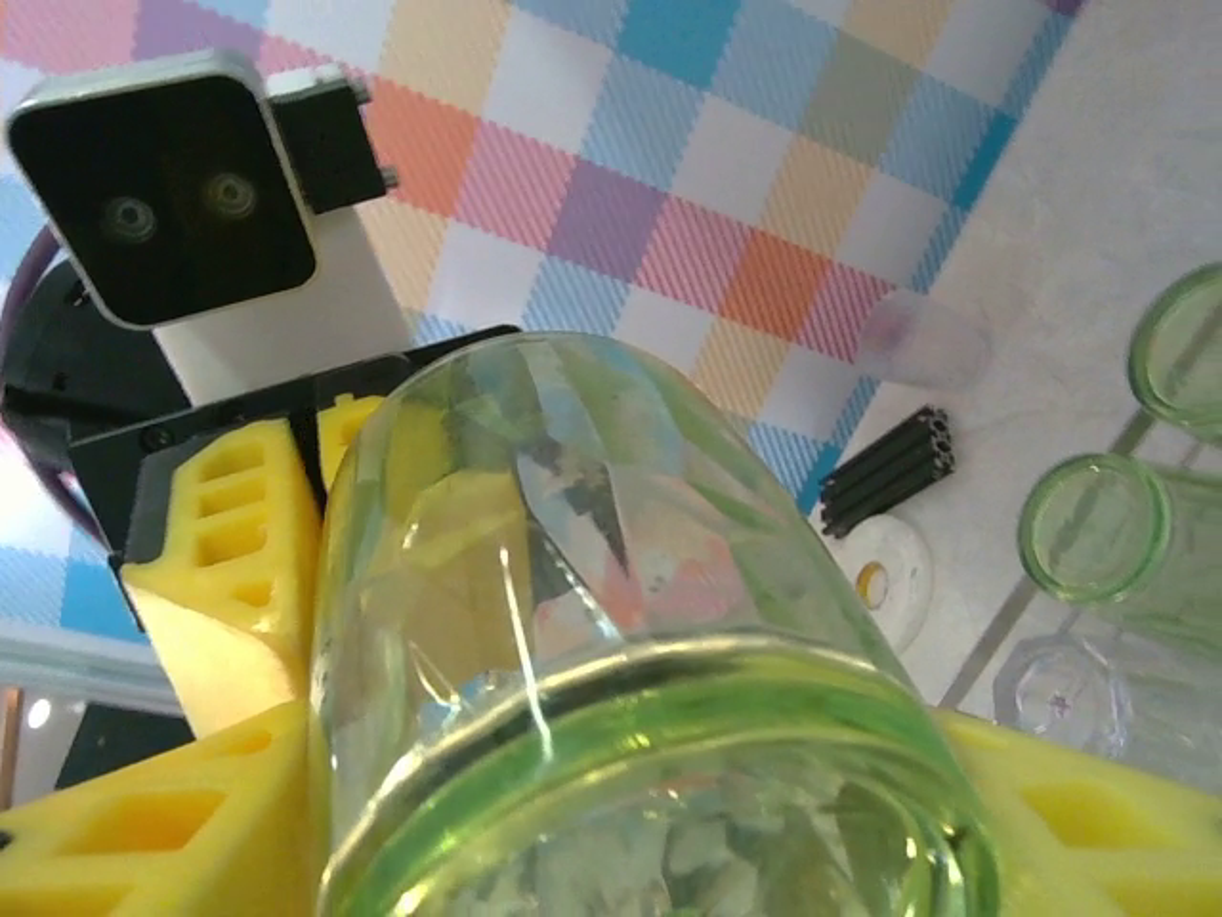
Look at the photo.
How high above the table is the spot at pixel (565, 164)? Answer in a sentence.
The spot at pixel (565, 164) is 34.3 centimetres above the table.

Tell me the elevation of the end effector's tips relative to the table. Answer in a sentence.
The tool tip's height over the table is 38.4 centimetres.

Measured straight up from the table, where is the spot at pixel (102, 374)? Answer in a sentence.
Measured up from the table, the spot at pixel (102, 374) is at 50.1 centimetres.

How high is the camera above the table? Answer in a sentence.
The lens's height over the table is 42.0 centimetres.

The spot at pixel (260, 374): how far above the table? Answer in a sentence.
The spot at pixel (260, 374) is 45.0 centimetres above the table.

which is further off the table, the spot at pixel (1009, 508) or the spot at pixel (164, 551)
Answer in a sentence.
Of the spot at pixel (1009, 508) and the spot at pixel (164, 551), the spot at pixel (164, 551) is higher.

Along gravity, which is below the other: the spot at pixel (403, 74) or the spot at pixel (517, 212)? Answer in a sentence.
Of the spot at pixel (403, 74) and the spot at pixel (517, 212), the spot at pixel (517, 212) is lower.

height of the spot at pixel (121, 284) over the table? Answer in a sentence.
Relative to the table, the height of the spot at pixel (121, 284) is 47.5 centimetres.

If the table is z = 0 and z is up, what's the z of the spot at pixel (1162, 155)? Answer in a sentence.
Relative to the table, the height of the spot at pixel (1162, 155) is 0.0 centimetres.

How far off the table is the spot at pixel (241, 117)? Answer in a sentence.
Measured up from the table, the spot at pixel (241, 117) is at 46.0 centimetres.

